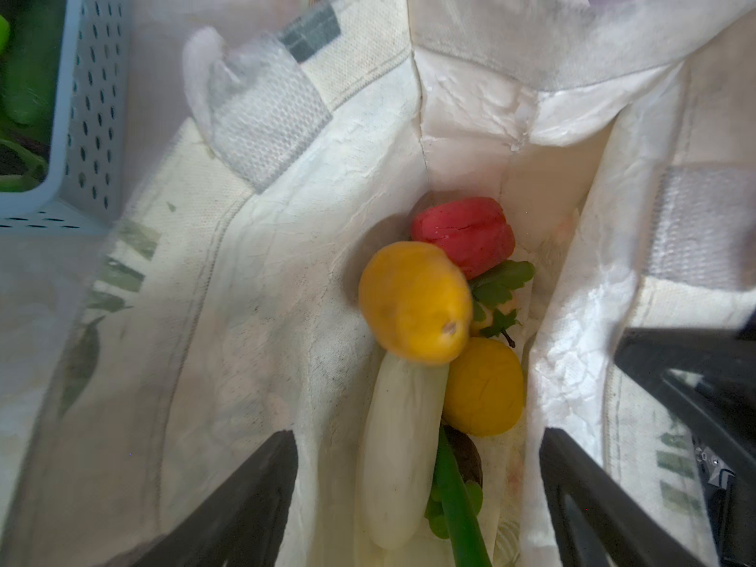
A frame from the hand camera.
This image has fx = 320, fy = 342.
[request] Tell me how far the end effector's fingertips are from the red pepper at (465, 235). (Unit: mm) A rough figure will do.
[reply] 148
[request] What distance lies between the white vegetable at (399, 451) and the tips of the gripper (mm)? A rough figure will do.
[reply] 108
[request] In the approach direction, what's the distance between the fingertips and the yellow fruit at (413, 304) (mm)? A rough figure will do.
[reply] 82
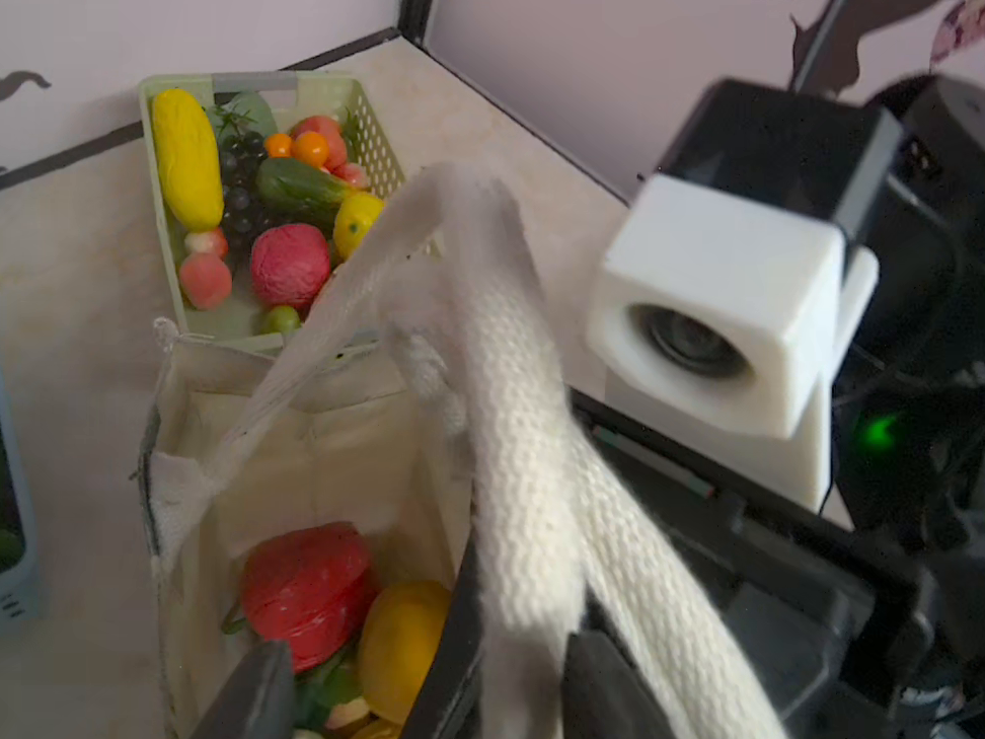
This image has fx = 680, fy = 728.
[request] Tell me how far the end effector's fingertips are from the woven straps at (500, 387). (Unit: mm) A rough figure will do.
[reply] 41
